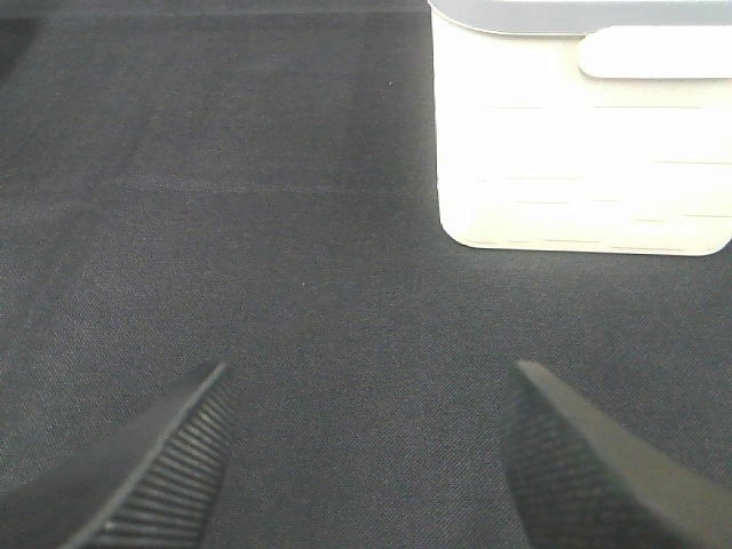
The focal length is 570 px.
Comparing how far the spot at pixel column 351, row 48 and the spot at pixel column 566, row 98 are from the camera, the nearer is the spot at pixel column 566, row 98.
From the lens, the spot at pixel column 637, row 174 is about 360 millimetres away.
The real-world distance between the spot at pixel column 566, row 98 and the spot at pixel column 637, row 174 is approximately 78 millimetres.
In this image, the depth of the spot at pixel column 496, row 501 is roughly 324 millimetres.
Of the spot at pixel column 257, row 484 and the spot at pixel column 108, row 52, the camera is closer to the spot at pixel column 257, row 484.
Looking through the camera, the spot at pixel column 637, row 177 is about 363 millimetres away.
Straight-line distance, the spot at pixel column 351, row 48 to the spot at pixel column 257, row 484: 449 millimetres.
